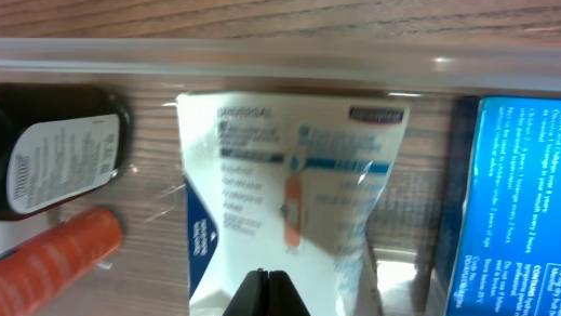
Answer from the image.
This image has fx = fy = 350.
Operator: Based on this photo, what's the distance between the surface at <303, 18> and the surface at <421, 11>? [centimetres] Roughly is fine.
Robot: I'd say 5cm.
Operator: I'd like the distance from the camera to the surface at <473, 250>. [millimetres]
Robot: Its depth is about 128mm.
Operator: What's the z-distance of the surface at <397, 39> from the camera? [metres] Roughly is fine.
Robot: Close to 0.15m.
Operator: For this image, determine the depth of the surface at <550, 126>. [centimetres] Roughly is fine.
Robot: That's 12cm.
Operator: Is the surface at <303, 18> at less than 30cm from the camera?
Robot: Yes
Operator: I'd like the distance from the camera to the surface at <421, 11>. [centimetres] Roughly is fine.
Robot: It's 15cm away.
